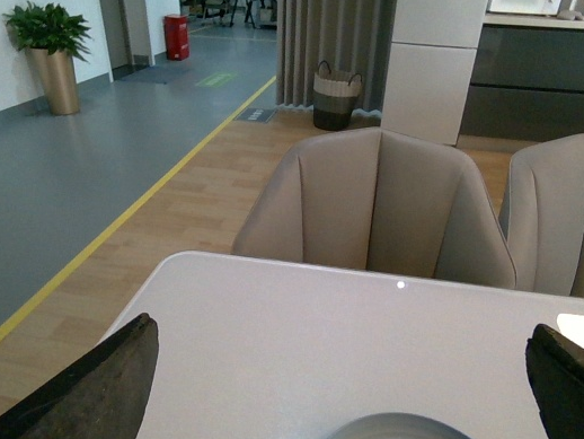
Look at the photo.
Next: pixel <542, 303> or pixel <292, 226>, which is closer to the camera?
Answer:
Pixel <542, 303>.
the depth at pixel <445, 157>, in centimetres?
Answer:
79.2 cm.
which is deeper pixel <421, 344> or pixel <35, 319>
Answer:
Pixel <35, 319>.
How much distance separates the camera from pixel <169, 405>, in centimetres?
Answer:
50.5 cm.
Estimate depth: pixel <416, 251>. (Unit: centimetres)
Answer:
81.7 cm.
